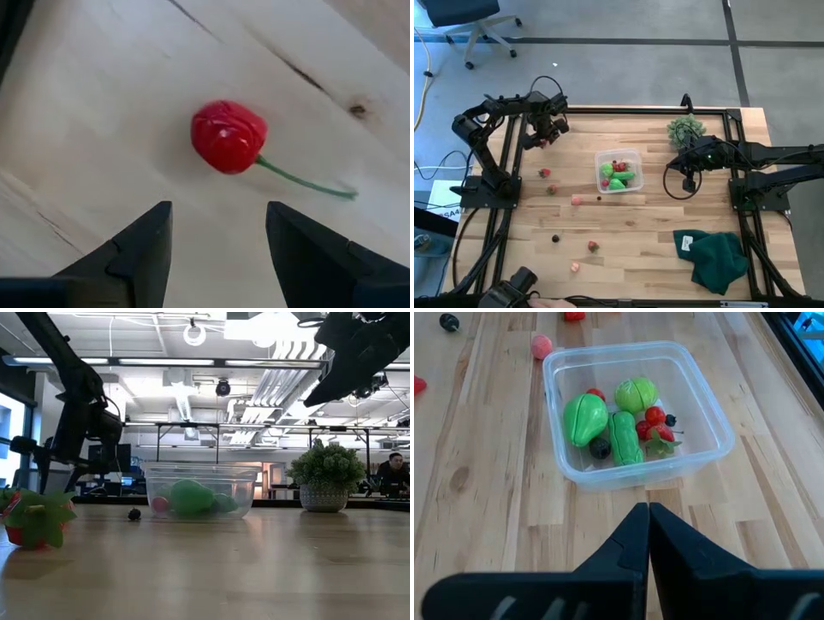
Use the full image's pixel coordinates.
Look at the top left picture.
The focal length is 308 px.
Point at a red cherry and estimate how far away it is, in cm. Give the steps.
Position in the image: (229, 135)
Edge pixels: (191, 118), (259, 152)
Size in pixels = √((259 - 191)² + (152 - 118)²) = 76 px
Physical size ≈ 2.5 cm
Distance from the camera = focal length × physical size / size in pixels = 308 × 2.5 / 76 = 10.1 cm
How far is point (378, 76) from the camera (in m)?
0.098
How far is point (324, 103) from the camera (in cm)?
10.4
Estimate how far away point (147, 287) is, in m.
0.071
